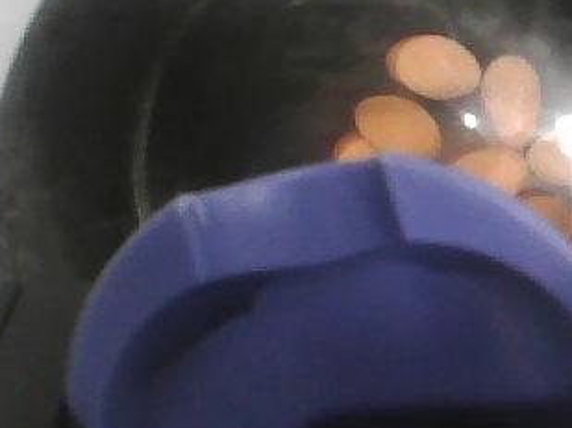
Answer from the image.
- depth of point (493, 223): 8 centimetres
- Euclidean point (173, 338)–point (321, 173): 2 centimetres
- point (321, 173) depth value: 8 centimetres
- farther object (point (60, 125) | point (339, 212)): point (60, 125)
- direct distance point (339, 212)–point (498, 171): 12 centimetres
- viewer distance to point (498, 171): 19 centimetres
